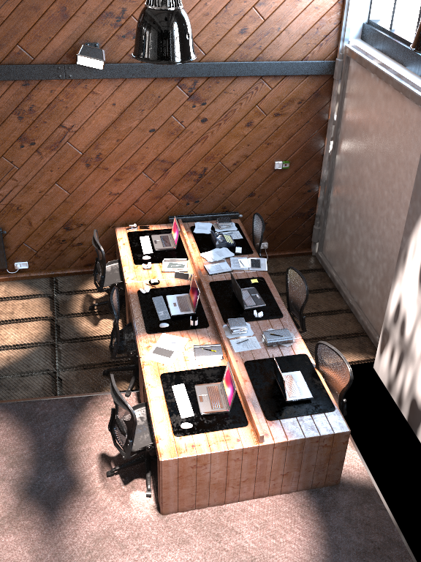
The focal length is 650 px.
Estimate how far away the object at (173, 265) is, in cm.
800.4
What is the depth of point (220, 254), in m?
8.31
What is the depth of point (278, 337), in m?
6.91
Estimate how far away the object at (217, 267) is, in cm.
803.3
